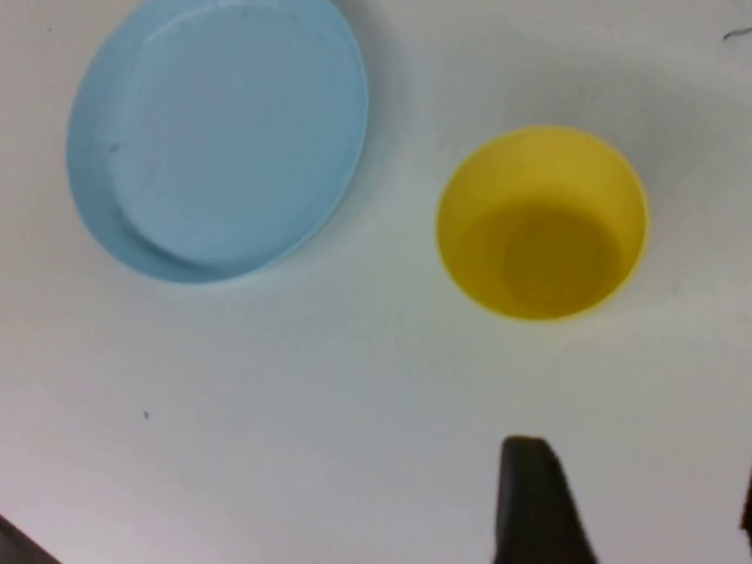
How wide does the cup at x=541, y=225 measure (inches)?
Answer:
3.5 in
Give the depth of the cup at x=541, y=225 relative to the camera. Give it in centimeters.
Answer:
35.4 cm
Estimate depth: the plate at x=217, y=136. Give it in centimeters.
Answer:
42.2 cm
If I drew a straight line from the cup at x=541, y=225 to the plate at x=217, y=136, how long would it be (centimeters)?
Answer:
19.7 cm
